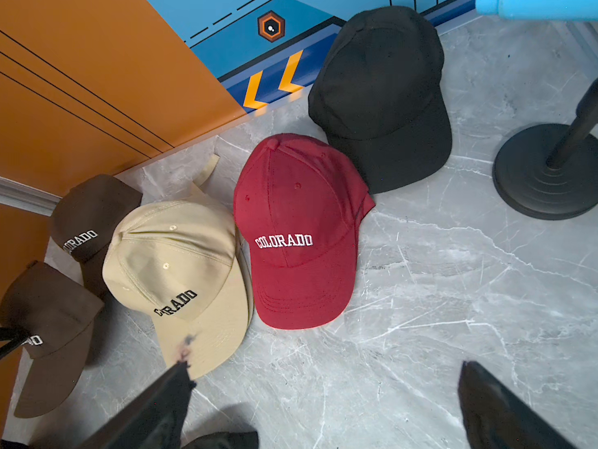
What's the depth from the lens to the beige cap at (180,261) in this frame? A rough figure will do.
about 16 inches
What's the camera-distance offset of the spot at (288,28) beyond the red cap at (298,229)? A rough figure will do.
about 5 inches
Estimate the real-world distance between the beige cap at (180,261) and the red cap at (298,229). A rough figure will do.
about 7 inches
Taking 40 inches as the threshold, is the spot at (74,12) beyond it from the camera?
no
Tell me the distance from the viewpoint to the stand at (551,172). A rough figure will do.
about 11 inches
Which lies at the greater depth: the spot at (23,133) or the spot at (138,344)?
the spot at (23,133)
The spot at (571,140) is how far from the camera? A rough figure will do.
about 10 inches
